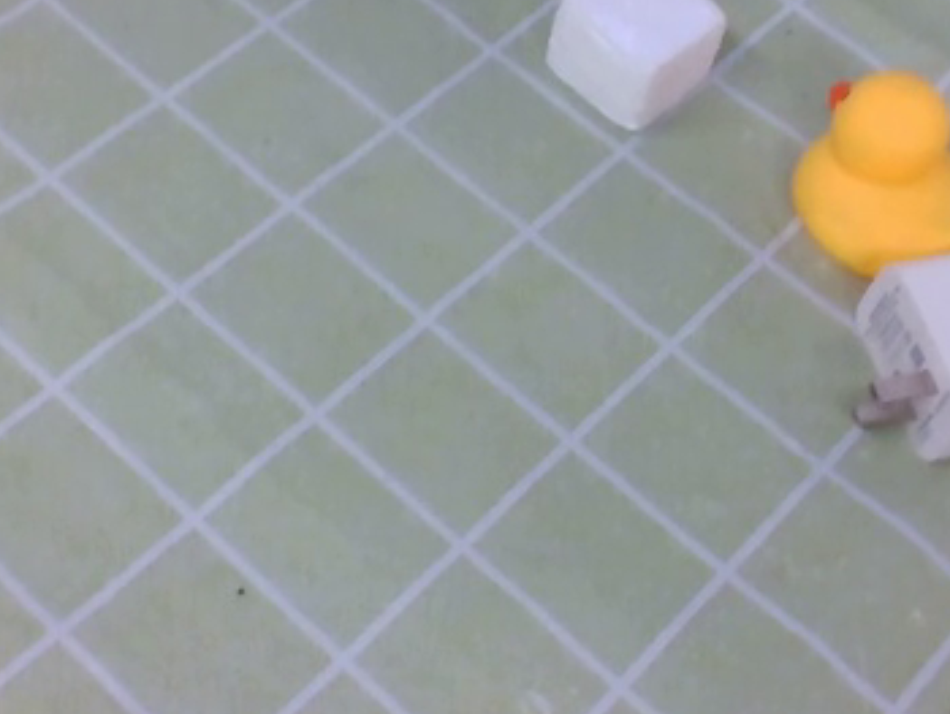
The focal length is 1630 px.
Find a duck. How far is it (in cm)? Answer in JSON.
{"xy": [886, 196], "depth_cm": 42.9}
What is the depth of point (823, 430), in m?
0.42
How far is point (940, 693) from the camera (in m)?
0.38
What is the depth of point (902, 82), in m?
0.42
